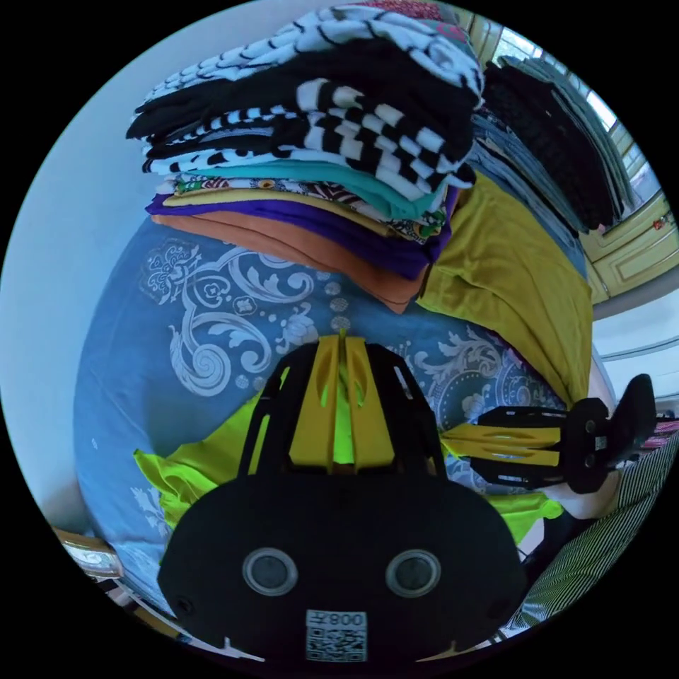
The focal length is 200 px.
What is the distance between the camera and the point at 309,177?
0.438 ft

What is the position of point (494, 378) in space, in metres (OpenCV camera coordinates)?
(0.253, 0.054, 0.273)

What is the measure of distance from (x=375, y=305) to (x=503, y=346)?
242 mm

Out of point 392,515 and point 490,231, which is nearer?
point 392,515

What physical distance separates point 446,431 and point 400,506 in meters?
0.269

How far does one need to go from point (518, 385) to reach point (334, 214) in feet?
1.303

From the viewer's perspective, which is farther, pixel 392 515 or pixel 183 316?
pixel 183 316

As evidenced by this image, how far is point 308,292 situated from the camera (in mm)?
282

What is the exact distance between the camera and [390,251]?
0.633ft

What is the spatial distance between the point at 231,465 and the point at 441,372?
335 mm

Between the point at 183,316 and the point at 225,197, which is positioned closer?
the point at 225,197

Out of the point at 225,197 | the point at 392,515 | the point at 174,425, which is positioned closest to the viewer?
the point at 392,515

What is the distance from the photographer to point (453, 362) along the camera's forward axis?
0.901 ft

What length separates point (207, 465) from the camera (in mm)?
211

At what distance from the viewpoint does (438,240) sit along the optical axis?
0.572ft

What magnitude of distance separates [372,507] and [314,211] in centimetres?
23.5

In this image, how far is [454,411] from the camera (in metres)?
0.265

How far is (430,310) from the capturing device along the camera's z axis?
28.2 centimetres

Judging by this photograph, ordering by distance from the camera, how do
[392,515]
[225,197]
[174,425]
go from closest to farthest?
[392,515] < [225,197] < [174,425]

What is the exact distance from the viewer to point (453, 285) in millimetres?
273

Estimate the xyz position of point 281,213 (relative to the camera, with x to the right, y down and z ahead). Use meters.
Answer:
(-0.070, -0.151, 0.189)

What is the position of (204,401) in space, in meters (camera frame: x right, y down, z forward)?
(-0.213, 0.084, 0.256)

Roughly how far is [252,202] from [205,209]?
89mm
